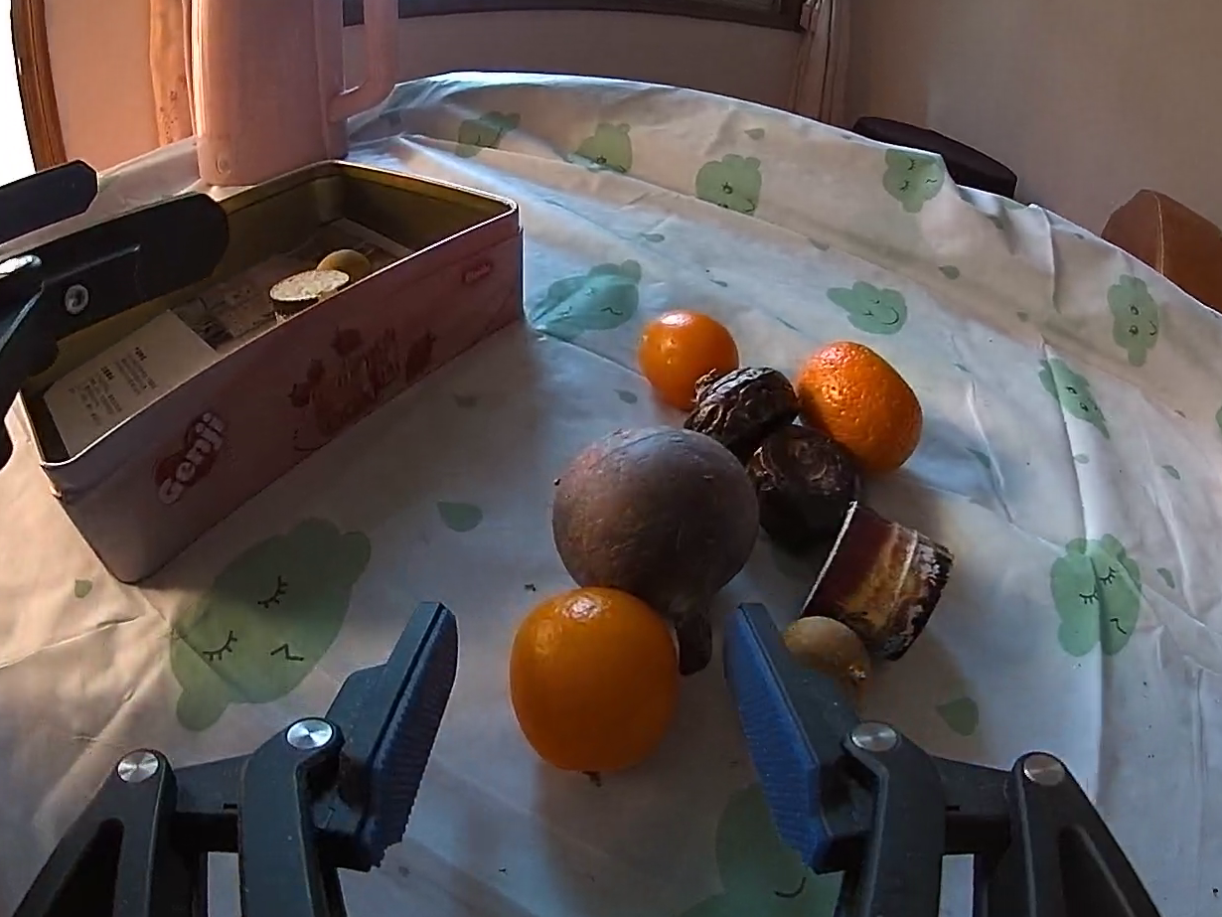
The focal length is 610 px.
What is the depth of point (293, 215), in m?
0.288
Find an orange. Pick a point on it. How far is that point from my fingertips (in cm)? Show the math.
Where the fingertips would meet: pixel (591, 625), depth ≈ 12.9 cm
Orange: pixel (592, 672), depth ≈ 11.1 cm
Ahead = object depth - fingertip depth = 11.1 - 12.9 = -1.8 cm
Right of the fingertips ≈ 0.0 cm
Down from the fingertips ≈ 0.4 cm
Distance = √(ahead² + right² + down²) = √((-1.8)² + 0.0² + 0.4²) = 1.8 cm
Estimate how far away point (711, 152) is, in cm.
36.3
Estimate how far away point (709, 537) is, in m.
0.130
